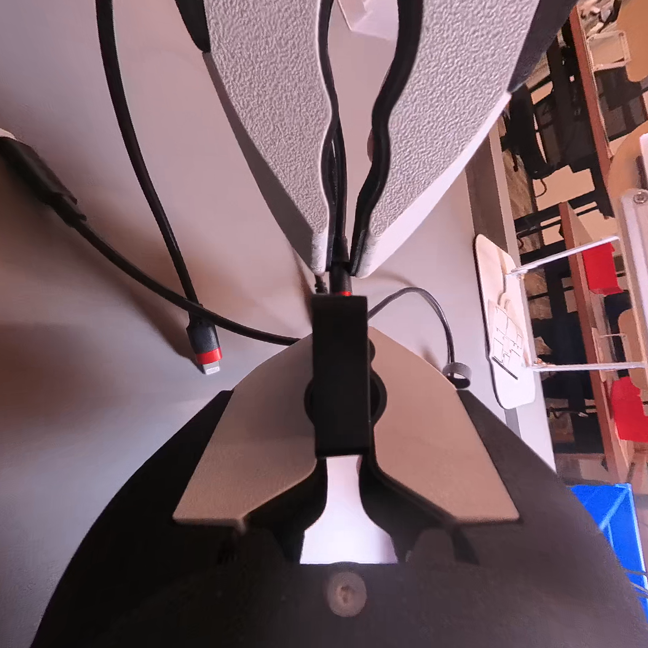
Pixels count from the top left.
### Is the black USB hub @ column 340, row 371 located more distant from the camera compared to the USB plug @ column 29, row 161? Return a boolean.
False

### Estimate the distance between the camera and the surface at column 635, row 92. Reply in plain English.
It's 2056 mm away.

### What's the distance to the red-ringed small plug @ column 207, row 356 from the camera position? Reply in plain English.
Depth: 147 mm.

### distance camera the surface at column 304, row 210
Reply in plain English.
The surface at column 304, row 210 sits about 88 mm away.

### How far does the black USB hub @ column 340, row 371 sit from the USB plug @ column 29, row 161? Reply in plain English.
Approximately 133 mm.

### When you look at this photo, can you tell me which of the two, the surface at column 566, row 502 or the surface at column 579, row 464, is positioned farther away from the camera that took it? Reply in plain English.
Farther: the surface at column 579, row 464

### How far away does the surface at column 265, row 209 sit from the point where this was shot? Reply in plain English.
The depth is 201 mm.

